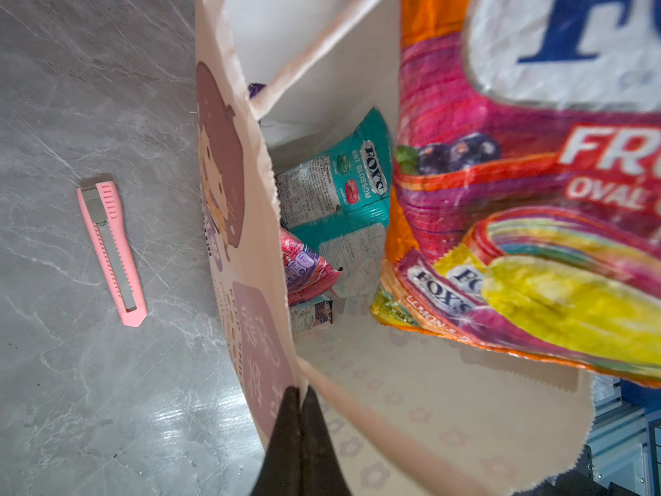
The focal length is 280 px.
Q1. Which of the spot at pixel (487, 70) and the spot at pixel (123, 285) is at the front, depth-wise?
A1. spot at pixel (487, 70)

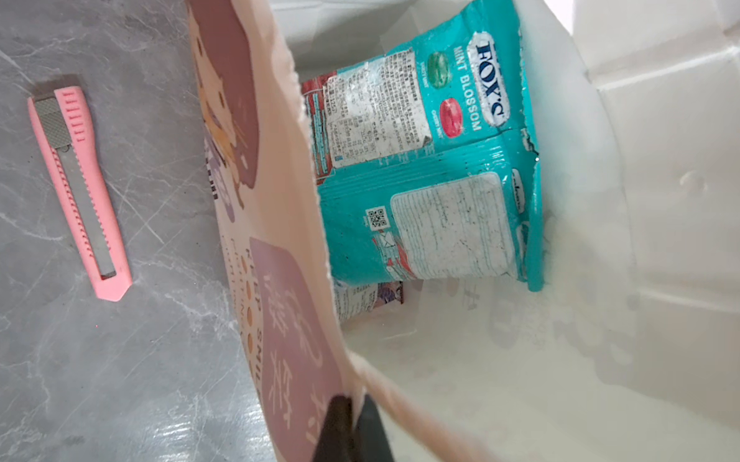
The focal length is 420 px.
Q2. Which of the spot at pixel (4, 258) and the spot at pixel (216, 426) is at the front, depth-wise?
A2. spot at pixel (4, 258)

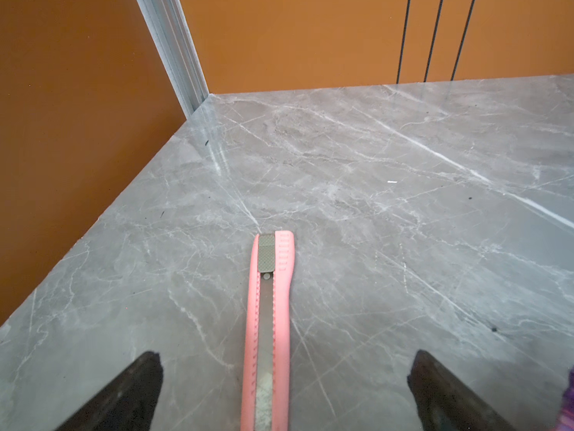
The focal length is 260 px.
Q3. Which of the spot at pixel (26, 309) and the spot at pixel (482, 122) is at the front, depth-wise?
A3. spot at pixel (26, 309)

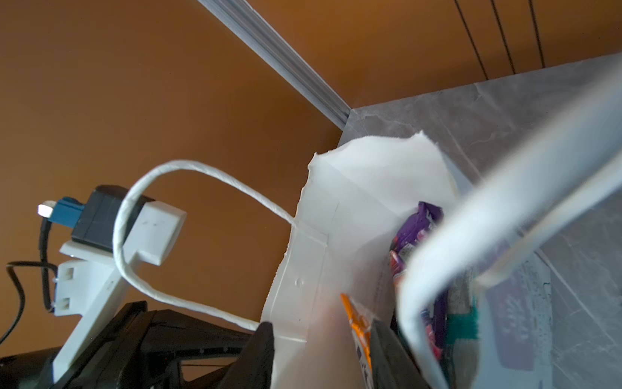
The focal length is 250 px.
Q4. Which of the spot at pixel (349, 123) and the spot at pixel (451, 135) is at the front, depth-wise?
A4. spot at pixel (451, 135)

